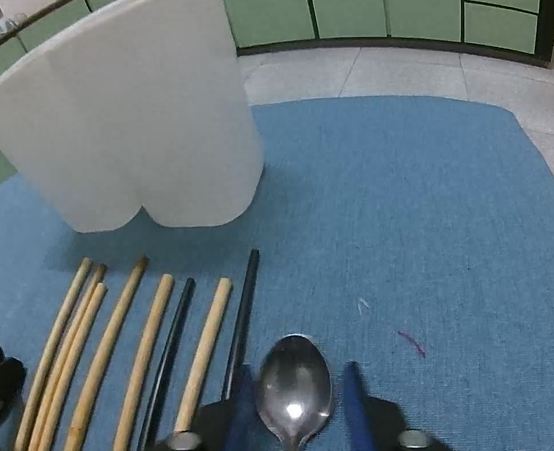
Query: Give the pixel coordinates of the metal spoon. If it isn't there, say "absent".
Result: column 294, row 398
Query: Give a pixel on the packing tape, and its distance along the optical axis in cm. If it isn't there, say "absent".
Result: absent
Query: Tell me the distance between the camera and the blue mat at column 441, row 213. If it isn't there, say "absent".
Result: 16.0 cm.
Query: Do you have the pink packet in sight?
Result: Nope.
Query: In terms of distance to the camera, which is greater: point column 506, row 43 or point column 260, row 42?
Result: Point column 260, row 42.
